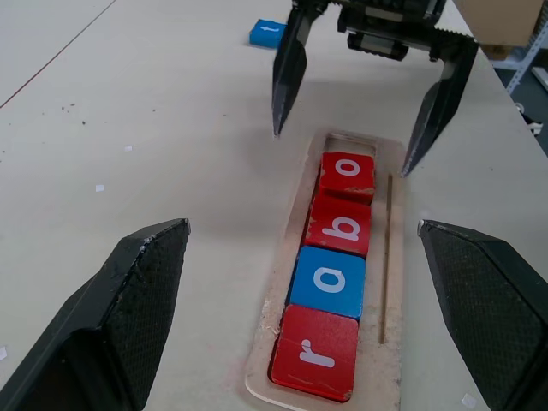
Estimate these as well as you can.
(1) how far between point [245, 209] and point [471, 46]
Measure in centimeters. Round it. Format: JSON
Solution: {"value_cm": 14}
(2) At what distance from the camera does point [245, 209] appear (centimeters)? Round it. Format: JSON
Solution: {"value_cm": 18}
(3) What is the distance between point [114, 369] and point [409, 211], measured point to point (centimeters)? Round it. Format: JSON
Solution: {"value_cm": 17}
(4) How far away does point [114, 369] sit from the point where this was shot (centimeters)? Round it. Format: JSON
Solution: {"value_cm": 6}
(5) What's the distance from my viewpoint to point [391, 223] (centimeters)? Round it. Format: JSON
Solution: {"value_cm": 18}
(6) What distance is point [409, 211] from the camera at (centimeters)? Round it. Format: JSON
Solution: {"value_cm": 19}
